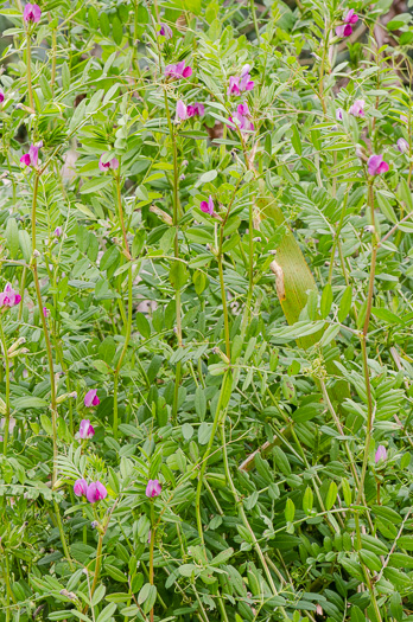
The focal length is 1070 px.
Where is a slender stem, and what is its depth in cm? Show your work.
Location: (363, 344)
Edges: (359, 502), (370, 180)
Apparent span = sqrt((370 - 359)^2 + (502 - 180)^2) = 322 px
Physical span: about 24.0 cm
Depth = focal length * physical span / apparent span = 1070 * 24.0 / 322 = 79.8 cm
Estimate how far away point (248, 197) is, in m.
0.872
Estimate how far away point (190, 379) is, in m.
1.066
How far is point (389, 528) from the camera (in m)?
0.887
